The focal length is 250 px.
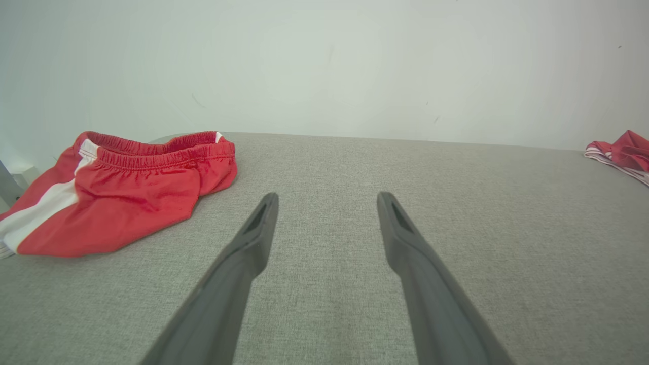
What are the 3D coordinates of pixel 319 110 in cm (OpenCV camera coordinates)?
(-1.4, -20.3, 59.7)

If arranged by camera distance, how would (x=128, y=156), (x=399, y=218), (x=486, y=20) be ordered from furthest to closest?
(x=486, y=20)
(x=128, y=156)
(x=399, y=218)

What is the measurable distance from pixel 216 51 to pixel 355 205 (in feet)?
1.658

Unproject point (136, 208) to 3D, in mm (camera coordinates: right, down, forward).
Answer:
(-188, 15, 238)

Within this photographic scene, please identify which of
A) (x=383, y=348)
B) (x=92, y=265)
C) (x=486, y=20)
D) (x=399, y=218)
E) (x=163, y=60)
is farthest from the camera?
(x=163, y=60)

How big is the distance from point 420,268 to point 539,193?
0.336 m

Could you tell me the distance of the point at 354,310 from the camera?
0.598ft

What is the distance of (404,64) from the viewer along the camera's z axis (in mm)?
541

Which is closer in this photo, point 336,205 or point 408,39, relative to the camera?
point 336,205

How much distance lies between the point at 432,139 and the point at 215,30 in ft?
1.867

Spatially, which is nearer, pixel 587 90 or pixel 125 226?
pixel 125 226

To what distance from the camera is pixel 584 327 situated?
17.2 centimetres

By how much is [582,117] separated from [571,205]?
1.672 ft

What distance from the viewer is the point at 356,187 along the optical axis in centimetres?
29.7

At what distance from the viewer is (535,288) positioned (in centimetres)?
19.6

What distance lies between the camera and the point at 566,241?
23.5 centimetres

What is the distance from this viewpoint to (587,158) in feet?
1.355

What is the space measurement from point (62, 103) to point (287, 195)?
0.749 meters

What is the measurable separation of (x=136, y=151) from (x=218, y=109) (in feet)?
1.188

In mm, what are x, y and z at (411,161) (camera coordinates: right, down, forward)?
(130, -48, 363)

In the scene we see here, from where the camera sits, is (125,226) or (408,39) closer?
(125,226)

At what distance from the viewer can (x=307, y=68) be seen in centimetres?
54.9

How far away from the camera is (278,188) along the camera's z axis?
293 millimetres
